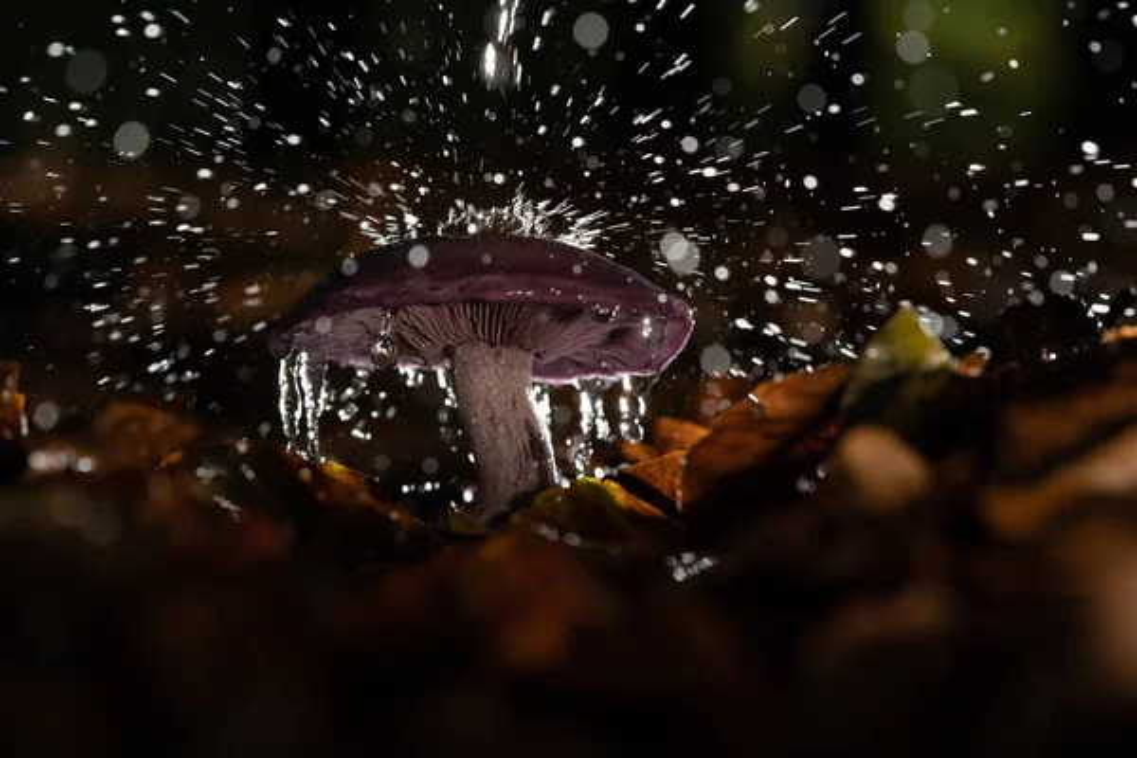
dist the brown leaf at pixel [764, 429] to the green leaf at pixel [897, 374]: 1.2 inches
